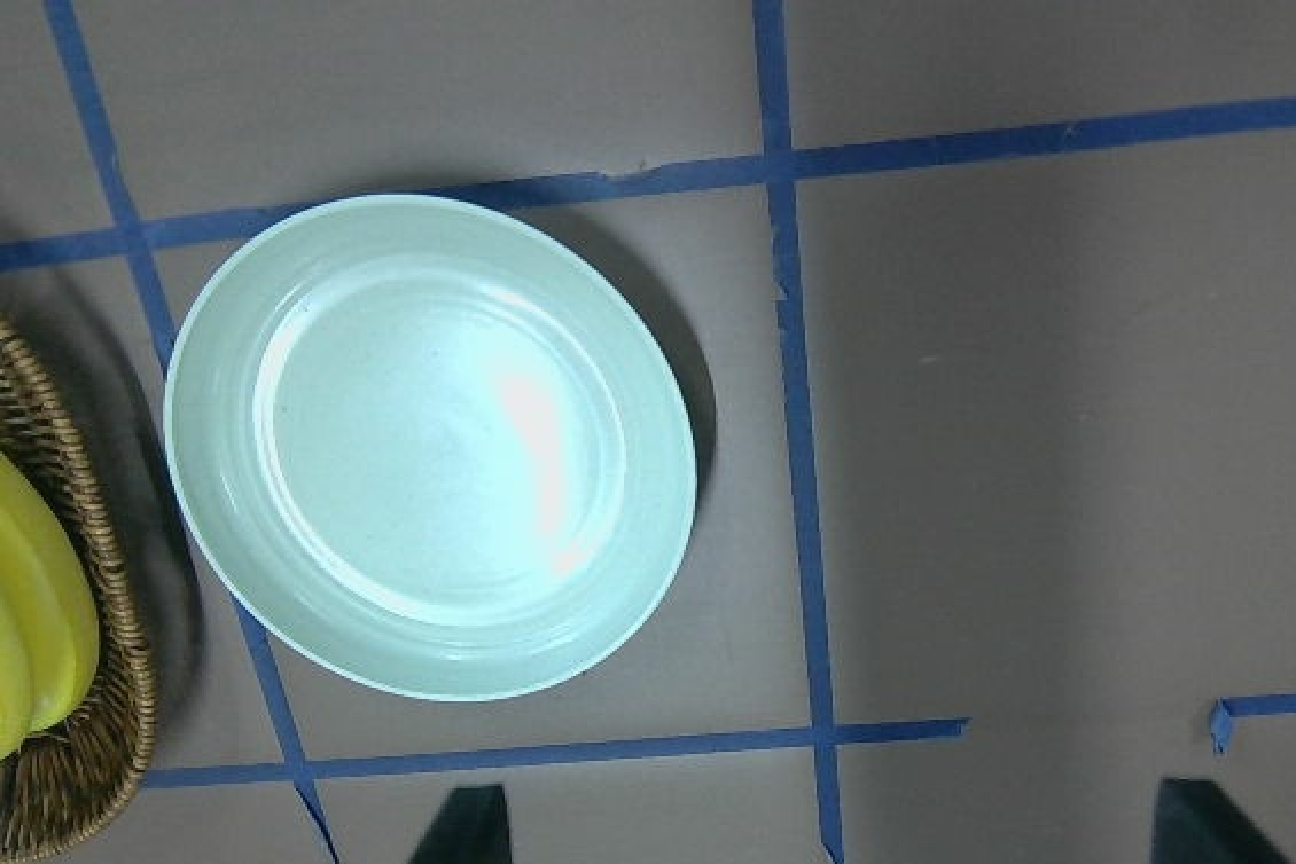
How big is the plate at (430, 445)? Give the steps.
True span ≈ 19.5 cm
Opposite edges: (166, 446), (691, 446)
Span in pixels = 691 - 166 = 525 px
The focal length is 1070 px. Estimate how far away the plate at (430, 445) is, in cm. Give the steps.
Distance = focal length * true span / span in pixels = 1070 * 19.5 / 525 = 39.7 cm
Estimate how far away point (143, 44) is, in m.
0.364
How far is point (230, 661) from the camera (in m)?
0.461
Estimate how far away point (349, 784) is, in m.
0.485
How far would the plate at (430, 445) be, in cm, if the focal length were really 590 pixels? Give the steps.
Distance = focal length * true span / span in pixels = 590 * 19.5 / 525 = 21.9 cm
